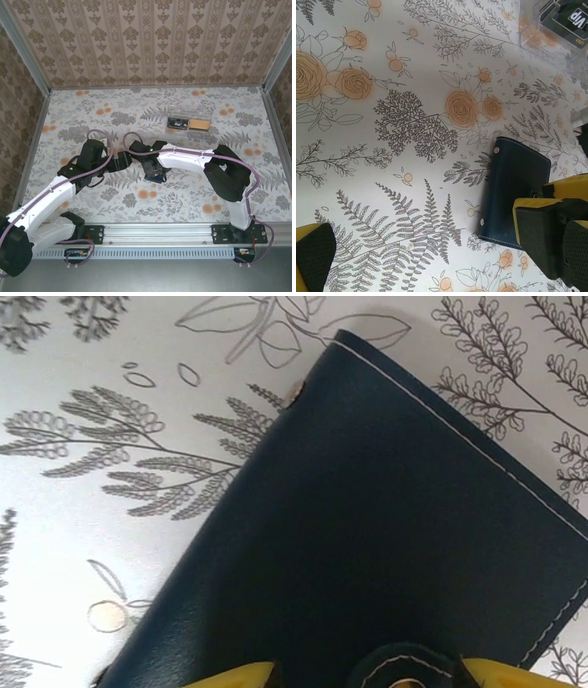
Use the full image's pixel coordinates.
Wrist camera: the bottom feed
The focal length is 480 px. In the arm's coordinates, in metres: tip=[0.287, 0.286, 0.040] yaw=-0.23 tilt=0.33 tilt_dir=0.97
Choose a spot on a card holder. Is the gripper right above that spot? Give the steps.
Card holder: at (385, 562)
Where the gripper would land: (365, 664)
Offset right in the picture ≈ 0.005 m
Offset up in the picture ≈ 0.021 m
Picture right, in the arm's axes = (cos(yaw), sin(yaw)) = (cos(-0.23), sin(-0.23)) = (0.974, -0.228)
Picture up, in the arm's axes = (-sin(yaw), cos(yaw)) = (0.228, 0.974)
Move = offset right · picture right + offset up · picture up = 0.005 · (0.974, -0.228) + 0.021 · (0.228, 0.974) = (0.010, 0.019) m
Goal = tip + move = (0.287, 0.286) + (0.010, 0.019) = (0.297, 0.305) m
Length of the move = √(0.010² + 0.019²) = 0.021 m
Lined up (within 0.02 m)? 0.021 ≥ 0.02, so no
